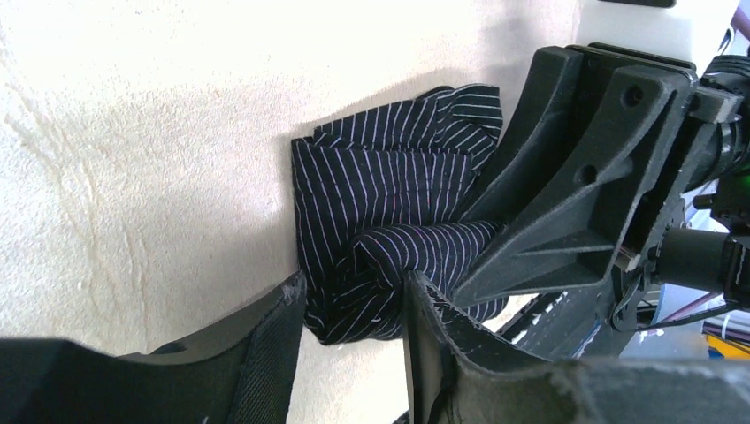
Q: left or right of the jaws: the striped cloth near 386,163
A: Right.
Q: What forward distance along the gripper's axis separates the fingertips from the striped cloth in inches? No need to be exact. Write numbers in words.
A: Two inches.
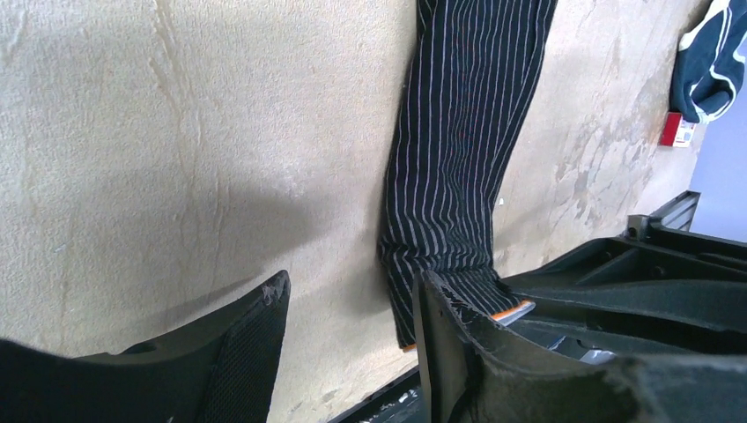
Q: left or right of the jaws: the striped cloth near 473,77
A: Right.
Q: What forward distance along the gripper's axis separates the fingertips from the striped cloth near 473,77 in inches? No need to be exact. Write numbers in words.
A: Four inches.
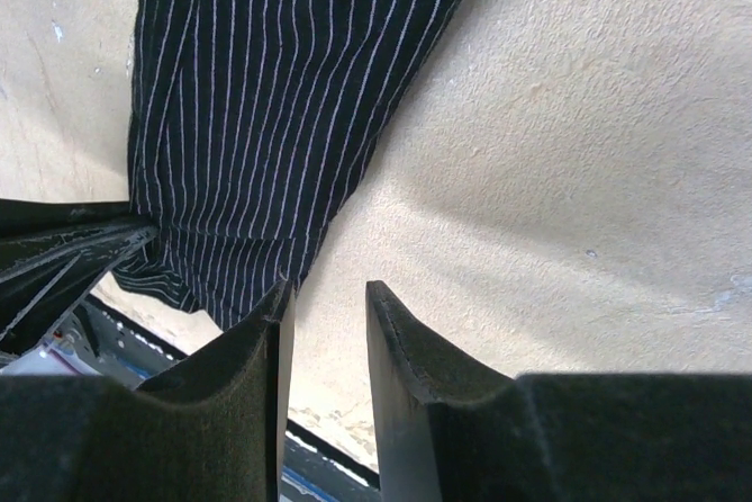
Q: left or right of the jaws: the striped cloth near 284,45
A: Left.
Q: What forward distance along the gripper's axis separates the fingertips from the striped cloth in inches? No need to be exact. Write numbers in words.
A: Two inches.
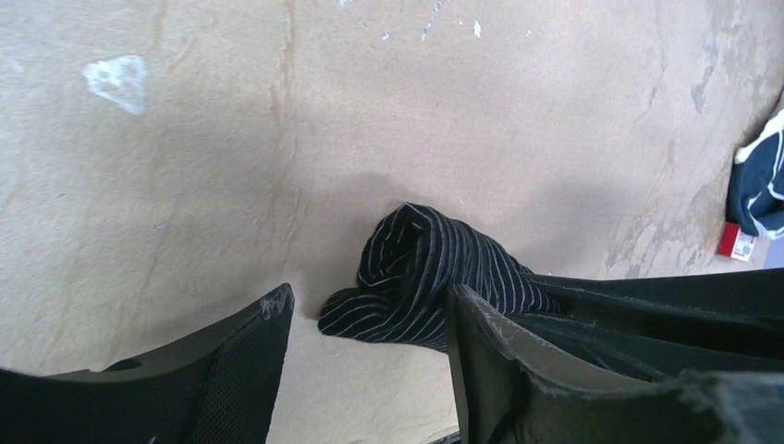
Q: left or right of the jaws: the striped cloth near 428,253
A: Right.
